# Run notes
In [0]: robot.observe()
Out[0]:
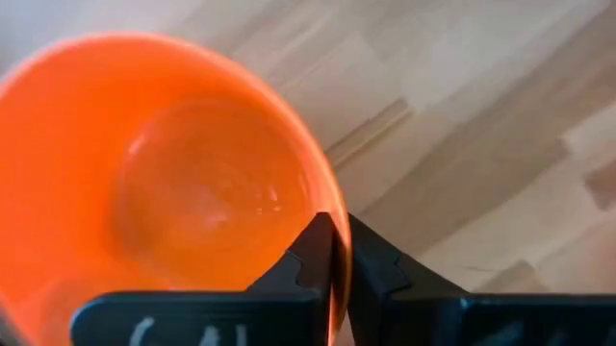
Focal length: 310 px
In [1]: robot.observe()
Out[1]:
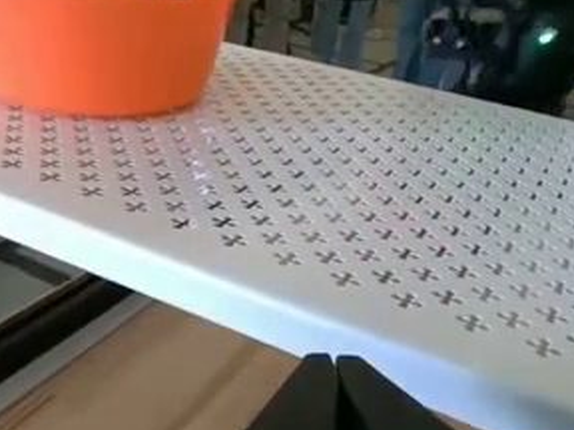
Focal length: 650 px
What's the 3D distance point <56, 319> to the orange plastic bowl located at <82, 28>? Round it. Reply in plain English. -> The real-world distance between point <56, 319> and the orange plastic bowl located at <82, 28> is approximately 8 inches.
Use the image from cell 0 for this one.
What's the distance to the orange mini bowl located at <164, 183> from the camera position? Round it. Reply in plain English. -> The depth of the orange mini bowl located at <164, 183> is 5 inches.
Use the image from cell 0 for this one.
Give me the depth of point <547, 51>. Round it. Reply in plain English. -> Measured from the camera, point <547, 51> is 5 inches away.
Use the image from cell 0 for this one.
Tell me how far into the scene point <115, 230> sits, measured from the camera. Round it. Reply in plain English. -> Point <115, 230> is at a depth of 5 inches.
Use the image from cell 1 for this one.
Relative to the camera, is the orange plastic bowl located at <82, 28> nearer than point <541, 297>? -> no
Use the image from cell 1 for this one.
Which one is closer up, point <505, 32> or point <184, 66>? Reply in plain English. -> Checking point <505, 32> against point <184, 66>, the one with less depth is point <184, 66>.
